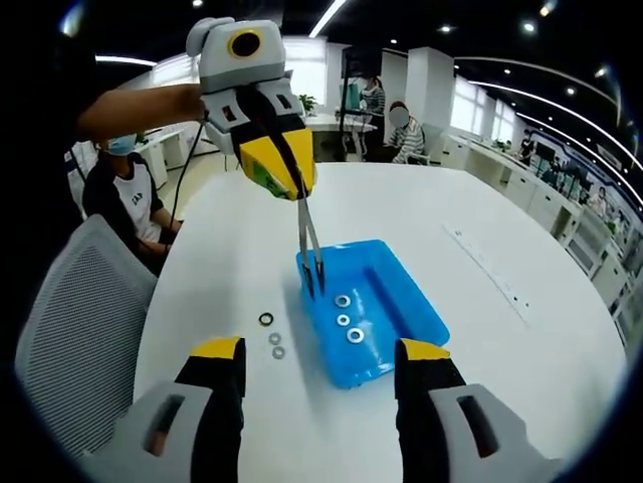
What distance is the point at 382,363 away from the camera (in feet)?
0.655

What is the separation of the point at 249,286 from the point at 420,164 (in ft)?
7.093

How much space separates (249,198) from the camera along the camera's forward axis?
49.4 cm

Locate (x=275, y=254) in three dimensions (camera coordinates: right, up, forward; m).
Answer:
(-0.077, -0.013, 0.338)

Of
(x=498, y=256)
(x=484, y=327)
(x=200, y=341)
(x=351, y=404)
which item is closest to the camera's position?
(x=351, y=404)

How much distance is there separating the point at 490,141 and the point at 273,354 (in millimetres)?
6578

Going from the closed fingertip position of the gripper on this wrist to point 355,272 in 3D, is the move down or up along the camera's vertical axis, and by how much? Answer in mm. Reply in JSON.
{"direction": "up", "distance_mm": 24}

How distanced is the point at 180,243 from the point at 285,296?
9.92 inches

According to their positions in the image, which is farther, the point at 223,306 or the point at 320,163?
the point at 320,163

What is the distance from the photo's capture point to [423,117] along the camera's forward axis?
3245mm

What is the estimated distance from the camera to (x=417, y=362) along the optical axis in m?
0.078

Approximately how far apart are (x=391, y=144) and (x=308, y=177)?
239.5 centimetres

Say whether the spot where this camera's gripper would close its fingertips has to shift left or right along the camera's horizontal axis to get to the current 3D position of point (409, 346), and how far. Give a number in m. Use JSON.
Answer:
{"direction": "right", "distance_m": 0.039}

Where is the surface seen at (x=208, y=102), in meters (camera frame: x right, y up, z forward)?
(-0.095, 0.118, 0.126)

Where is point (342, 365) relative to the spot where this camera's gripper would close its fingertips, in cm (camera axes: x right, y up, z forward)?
(1.6, -6.5, 7.4)

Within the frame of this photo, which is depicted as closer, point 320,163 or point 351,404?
point 351,404

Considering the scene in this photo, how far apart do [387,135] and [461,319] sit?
239.6 cm

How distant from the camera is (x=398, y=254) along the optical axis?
0.351 m

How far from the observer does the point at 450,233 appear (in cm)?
41.1

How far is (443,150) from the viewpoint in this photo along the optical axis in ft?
10.689

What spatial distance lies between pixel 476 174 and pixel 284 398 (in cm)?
339.5

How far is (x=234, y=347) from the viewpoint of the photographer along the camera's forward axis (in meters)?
0.089

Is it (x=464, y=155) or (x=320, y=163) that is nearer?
(x=320, y=163)

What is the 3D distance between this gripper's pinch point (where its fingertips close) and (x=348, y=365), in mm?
100

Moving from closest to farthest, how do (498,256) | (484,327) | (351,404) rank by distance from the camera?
(351,404), (484,327), (498,256)

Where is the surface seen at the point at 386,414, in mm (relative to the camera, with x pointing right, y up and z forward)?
(62, -167, 155)

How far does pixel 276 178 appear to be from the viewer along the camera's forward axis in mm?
116
